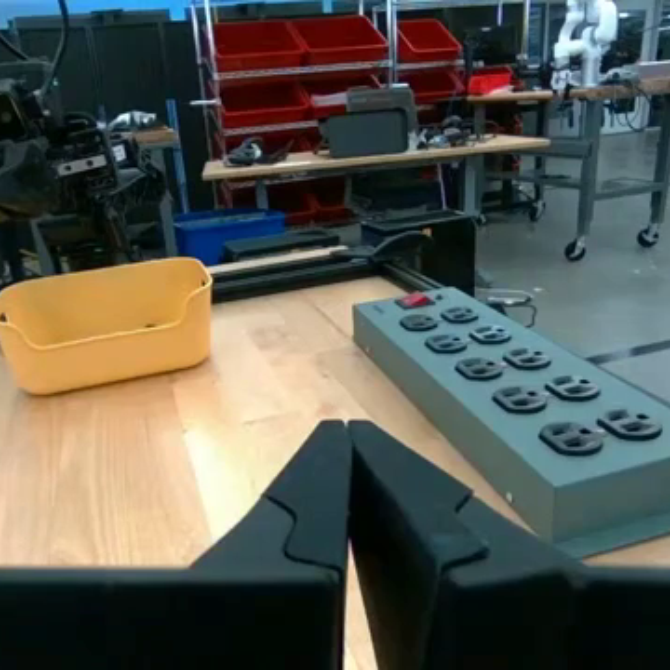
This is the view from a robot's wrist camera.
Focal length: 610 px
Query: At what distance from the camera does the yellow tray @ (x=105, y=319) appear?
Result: 0.631 meters.
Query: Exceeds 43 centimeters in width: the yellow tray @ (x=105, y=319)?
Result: Nope.
